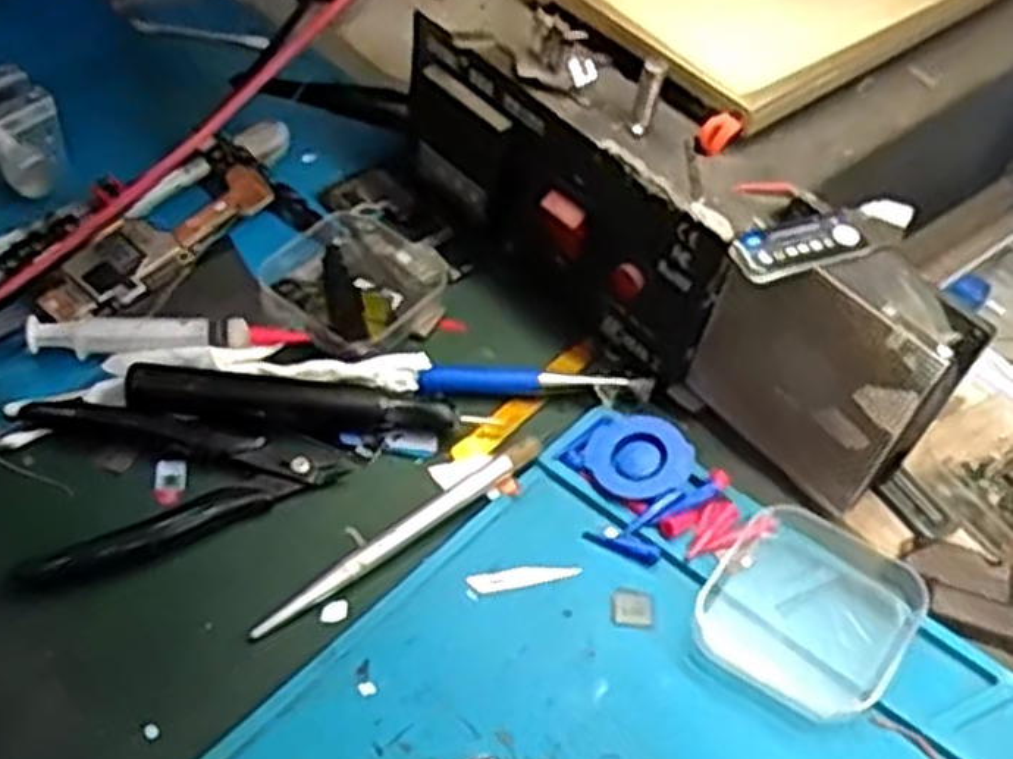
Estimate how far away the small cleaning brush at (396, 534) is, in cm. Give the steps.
Edges: (252, 641), (536, 441)
Actual size across the view ≈ 12.4 cm
Size in the image = sqrt((536 - 252)^2 + (641 - 441)^2) = 347 px
Focal length ≈ 1140 px
Distance = focal length * actual size / size in the image = 1140 * 12.4 / 347 = 40.7 cm
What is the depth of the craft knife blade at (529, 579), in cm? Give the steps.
Edges: (467, 588), (580, 568)
Actual size across the view ≈ 4.0 cm
Size in the image = sqrt((580 - 467)^2 + (588 - 568)^2) = 115 px
Distance = focal length * actual size / size in the image = 1140 * 4.0 / 115 = 39.7 cm
